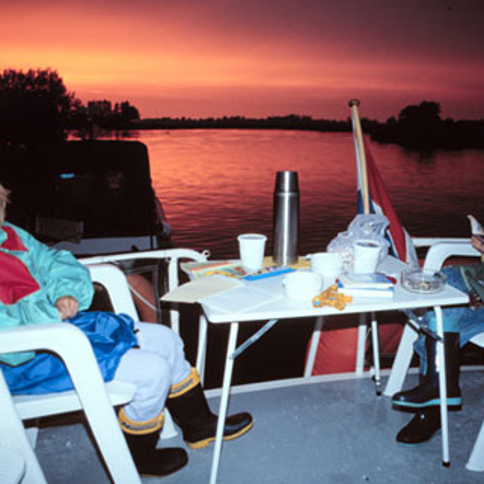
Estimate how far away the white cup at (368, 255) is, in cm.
202.5
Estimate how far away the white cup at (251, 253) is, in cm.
213.9
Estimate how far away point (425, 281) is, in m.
1.867
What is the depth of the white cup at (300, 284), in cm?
175.1
